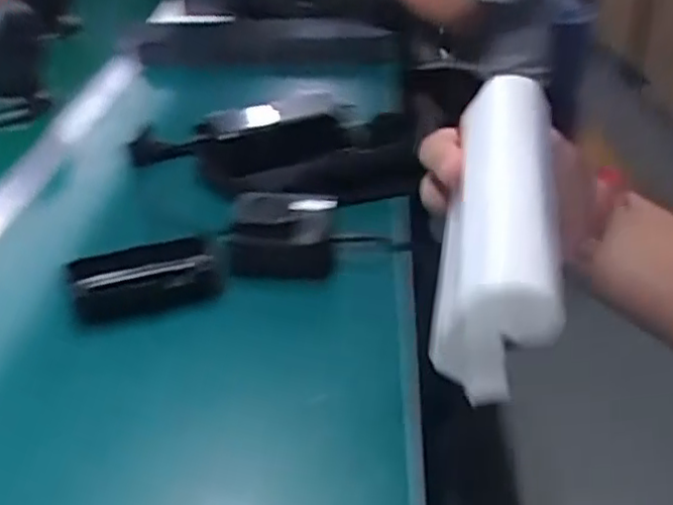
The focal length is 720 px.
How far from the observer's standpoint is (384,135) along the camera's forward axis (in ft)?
2.455

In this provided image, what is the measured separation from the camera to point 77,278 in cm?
52.5

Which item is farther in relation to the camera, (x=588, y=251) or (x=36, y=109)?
(x=36, y=109)

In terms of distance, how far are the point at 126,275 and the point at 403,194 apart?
25.7 centimetres

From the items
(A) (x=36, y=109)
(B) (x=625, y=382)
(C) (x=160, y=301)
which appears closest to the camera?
(B) (x=625, y=382)

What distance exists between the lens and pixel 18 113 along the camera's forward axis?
849 millimetres

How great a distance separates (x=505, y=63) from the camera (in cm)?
147.3

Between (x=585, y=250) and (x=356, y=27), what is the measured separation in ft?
2.040

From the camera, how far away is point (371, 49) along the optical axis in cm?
97.2

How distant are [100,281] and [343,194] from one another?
0.230 m

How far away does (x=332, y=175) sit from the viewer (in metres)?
0.651

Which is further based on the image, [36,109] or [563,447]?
[36,109]

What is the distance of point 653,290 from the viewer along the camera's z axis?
38.3 cm

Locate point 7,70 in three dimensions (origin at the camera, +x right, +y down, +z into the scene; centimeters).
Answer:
(-37.5, -20.8, 80.5)

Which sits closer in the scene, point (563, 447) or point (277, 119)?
point (563, 447)

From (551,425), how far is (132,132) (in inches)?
19.28

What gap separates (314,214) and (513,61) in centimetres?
106.5

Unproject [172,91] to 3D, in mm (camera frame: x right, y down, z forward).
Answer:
(-216, -211, 931)

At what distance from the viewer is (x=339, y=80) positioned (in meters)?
0.916

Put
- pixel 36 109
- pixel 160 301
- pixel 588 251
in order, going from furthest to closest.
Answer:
pixel 36 109
pixel 160 301
pixel 588 251

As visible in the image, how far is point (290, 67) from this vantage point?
0.870 metres

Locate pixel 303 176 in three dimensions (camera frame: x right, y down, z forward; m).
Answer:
(-0.030, -0.068, 0.636)

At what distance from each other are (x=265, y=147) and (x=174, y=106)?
0.341m
